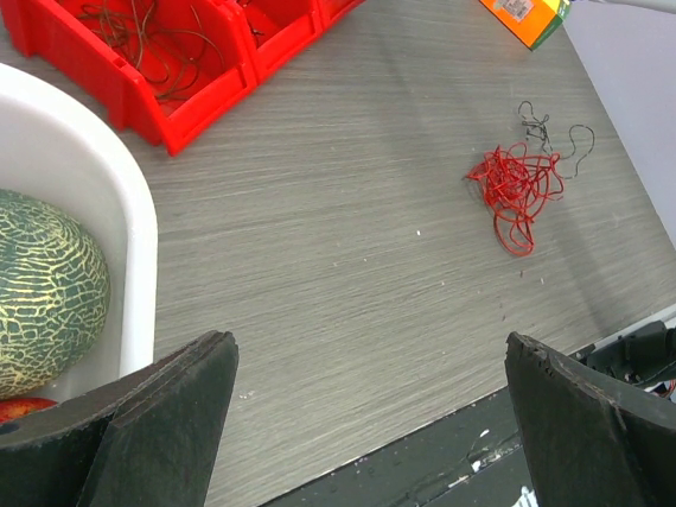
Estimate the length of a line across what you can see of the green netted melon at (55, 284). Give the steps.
True span: about 9.6 cm
Opposite edges: (55, 208), (55, 378)
Span in the image = 378 - 208 = 170 px
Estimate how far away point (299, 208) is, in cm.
45.4
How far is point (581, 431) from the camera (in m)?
0.096
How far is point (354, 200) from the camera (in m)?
0.489
